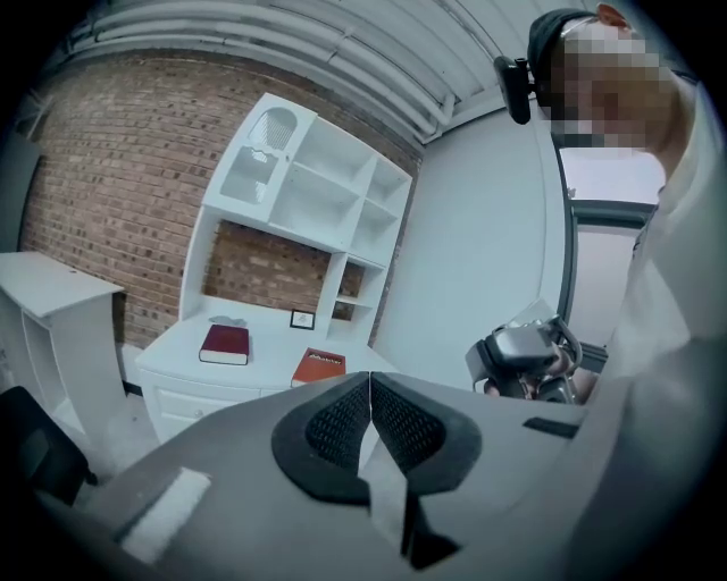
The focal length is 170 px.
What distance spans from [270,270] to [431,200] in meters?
1.34

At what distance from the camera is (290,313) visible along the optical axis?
1000mm

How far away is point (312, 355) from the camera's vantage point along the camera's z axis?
64.5 cm

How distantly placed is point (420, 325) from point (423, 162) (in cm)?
158.1

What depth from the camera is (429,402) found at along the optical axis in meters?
0.07

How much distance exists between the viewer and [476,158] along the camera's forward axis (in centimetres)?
99.3

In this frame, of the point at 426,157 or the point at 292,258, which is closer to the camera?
the point at 292,258

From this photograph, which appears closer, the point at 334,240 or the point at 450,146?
the point at 334,240

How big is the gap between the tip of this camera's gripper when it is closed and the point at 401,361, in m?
1.21

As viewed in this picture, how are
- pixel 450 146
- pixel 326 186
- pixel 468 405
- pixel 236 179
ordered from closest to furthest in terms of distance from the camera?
1. pixel 468 405
2. pixel 236 179
3. pixel 326 186
4. pixel 450 146

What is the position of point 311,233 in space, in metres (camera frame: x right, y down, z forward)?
(-0.345, -0.339, 1.002)

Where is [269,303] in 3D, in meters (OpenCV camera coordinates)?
(-0.622, 0.098, 1.002)

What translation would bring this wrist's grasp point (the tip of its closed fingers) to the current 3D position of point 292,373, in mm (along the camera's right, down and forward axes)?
(-271, 247, 425)

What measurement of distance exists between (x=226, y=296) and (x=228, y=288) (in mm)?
50

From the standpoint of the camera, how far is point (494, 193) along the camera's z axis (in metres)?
0.87

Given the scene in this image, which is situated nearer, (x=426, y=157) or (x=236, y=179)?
(x=236, y=179)

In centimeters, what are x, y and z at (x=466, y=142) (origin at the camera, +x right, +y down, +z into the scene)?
(83.5, -124.2, 107.7)

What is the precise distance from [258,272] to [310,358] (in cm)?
65.2

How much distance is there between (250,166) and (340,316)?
104.2 centimetres

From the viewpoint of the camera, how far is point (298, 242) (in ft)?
3.39

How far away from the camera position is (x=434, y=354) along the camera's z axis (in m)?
1.00

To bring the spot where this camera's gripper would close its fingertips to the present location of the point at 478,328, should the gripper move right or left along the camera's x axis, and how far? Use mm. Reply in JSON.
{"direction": "right", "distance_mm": 591}

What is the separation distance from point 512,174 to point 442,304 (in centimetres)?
97.3

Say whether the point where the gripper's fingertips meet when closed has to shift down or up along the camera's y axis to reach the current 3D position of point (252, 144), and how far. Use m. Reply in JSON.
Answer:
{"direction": "up", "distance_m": 0.691}

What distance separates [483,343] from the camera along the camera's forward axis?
0.360 ft

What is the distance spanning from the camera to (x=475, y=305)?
2.854ft

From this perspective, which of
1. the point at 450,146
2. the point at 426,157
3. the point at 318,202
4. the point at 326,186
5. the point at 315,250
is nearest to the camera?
the point at 326,186
